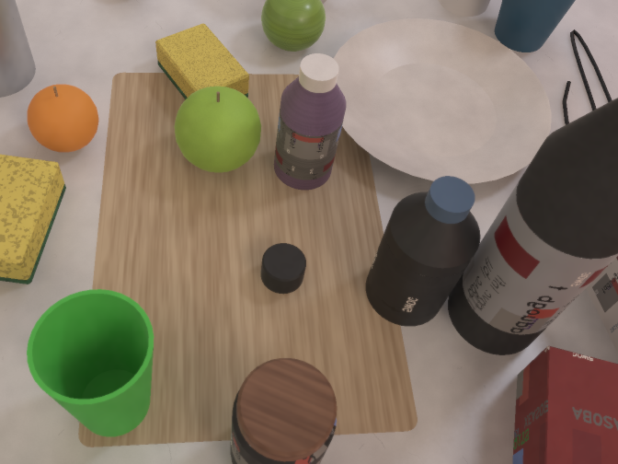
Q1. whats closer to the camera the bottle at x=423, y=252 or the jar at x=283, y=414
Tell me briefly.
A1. The jar is the nearer one.

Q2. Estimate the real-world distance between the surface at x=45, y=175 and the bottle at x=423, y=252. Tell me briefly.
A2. About 309 millimetres, straight-line.

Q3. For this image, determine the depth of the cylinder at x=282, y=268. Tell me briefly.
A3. It's about 520 millimetres away.

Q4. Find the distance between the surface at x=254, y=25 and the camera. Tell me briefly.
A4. 708 millimetres or so.

